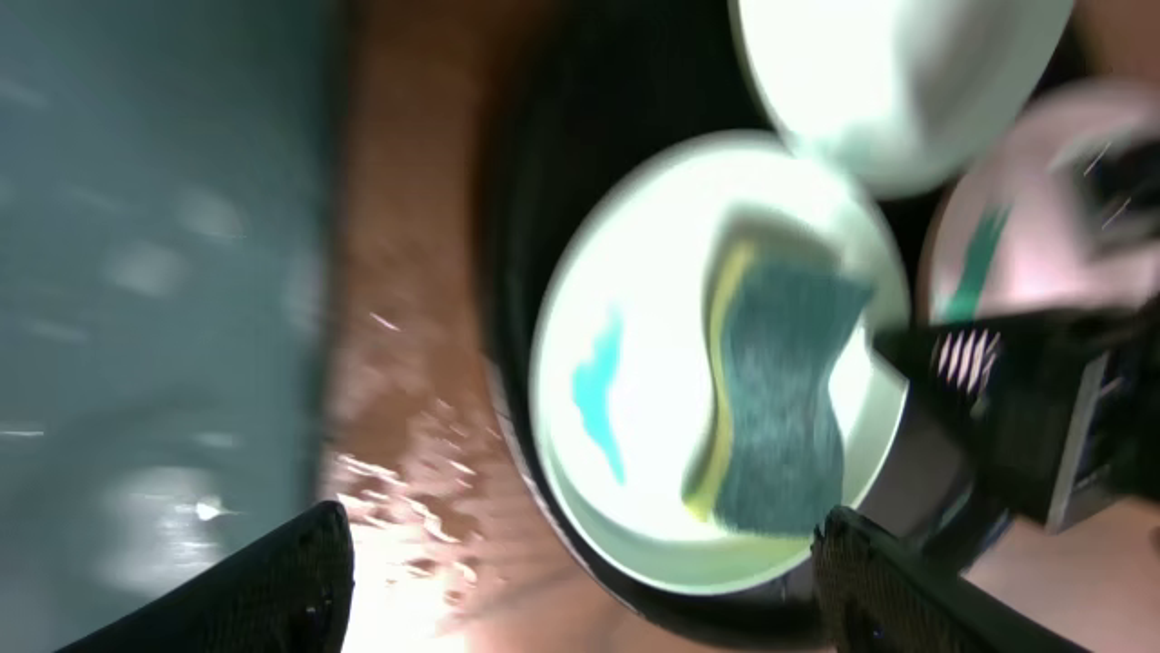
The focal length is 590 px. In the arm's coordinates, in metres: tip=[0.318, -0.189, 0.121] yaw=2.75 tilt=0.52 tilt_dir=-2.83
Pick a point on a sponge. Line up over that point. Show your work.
Sponge: at (763, 488)
Going straight down, the gripper lands at: (437, 377)
Offset right in the image ≈ 0.133 m
Offset up in the image ≈ -0.054 m
Image right, in the arm's axes = (cos(yaw), sin(yaw)) = (cos(2.75), sin(2.75)) = (-0.924, 0.382)
Image up, in the arm's axes = (-sin(yaw), cos(yaw)) = (-0.382, -0.924)
Move = offset right × image right + offset up × image up = 0.133 × (-0.924, 0.382) + (-0.054) × (-0.382, -0.924) = (-0.102, 0.101) m
New position = tip + move = (0.318, -0.189) + (-0.102, 0.101) = (0.216, -0.088) m
Distance to move = √((-0.102)² + 0.101²) = 0.144 m
Lined up before the move (within 0.02 m)? 0.144 ≥ 0.02, so no
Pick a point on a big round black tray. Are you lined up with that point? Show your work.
Big round black tray: at (635, 84)
Going straight down, the gripper lands at: (437, 377)
Offset right in the image ≈ 0.074 m
Offset up in the image ≈ 0.109 m
Image right, in the arm's axes = (cos(yaw), sin(yaw)) = (cos(2.75), sin(2.75)) = (-0.924, 0.382)
Image up, in the arm's axes = (-sin(yaw), cos(yaw)) = (-0.382, -0.924)
Move = offset right × image right + offset up × image up = 0.074 × (-0.924, 0.382) + 0.109 × (-0.382, -0.924) = (-0.110, -0.072) m
New position = tip + move = (0.318, -0.189) + (-0.110, -0.072) = (0.208, -0.261) m
Distance to move = √((-0.110)² + (-0.072)²) = 0.131 m
Lined up (within 0.02 m)? 0.131 ≥ 0.02, so no
